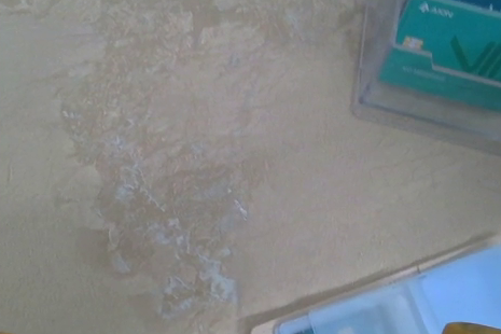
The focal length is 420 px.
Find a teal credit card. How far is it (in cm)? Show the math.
Location: (458, 52)
Edges: (462, 101), (486, 10)
Span in pixels = √((486 - 462)² + (101 - 10)²) = 94 px
True span ≈ 5.7 cm
Distance = focal length × true span / span in pixels = 420 × 5.7 / 94 = 25.5 cm
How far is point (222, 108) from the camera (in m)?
0.254
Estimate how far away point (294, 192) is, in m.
0.240
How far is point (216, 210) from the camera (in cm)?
23.1
